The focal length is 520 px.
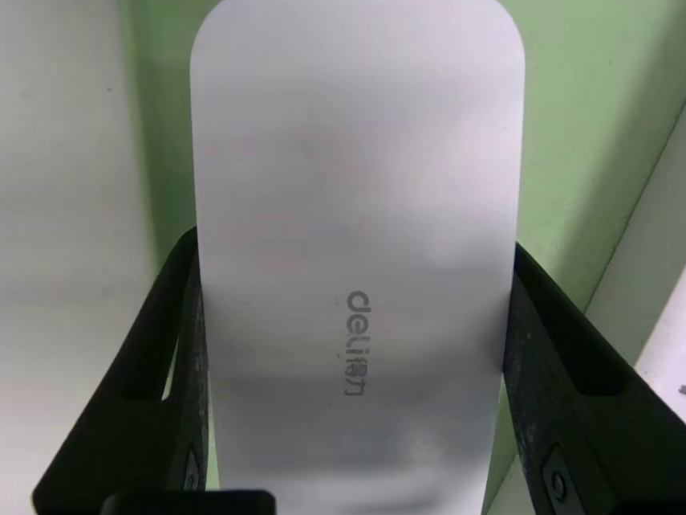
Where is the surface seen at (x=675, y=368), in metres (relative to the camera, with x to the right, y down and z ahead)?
(0.083, 0.028, 0.136)

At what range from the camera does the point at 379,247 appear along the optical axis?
107 mm

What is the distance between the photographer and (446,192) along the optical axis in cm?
10.5

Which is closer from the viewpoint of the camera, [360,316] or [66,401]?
[360,316]

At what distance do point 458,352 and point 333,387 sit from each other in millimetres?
29

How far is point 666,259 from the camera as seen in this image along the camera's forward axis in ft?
0.45

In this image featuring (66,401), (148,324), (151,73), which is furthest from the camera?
(66,401)

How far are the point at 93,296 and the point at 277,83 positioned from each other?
100 millimetres

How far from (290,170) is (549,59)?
0.296ft

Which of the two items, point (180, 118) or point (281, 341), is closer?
point (281, 341)

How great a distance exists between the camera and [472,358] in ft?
0.38

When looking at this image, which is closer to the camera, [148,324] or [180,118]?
[148,324]

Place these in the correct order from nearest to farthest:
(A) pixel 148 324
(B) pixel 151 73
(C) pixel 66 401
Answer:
(A) pixel 148 324, (B) pixel 151 73, (C) pixel 66 401

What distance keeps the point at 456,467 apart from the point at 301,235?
6.6 cm

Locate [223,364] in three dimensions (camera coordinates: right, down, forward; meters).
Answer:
(-0.027, 0.024, 0.114)

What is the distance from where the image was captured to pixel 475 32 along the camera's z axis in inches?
3.87

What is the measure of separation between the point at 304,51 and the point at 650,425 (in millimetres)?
86

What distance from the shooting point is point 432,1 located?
9.7 cm

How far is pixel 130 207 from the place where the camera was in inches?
6.01

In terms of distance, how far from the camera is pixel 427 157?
0.10 meters

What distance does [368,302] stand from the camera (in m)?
0.11

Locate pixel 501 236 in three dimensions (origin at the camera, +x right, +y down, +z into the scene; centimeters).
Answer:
(3.3, -0.4, 10.9)
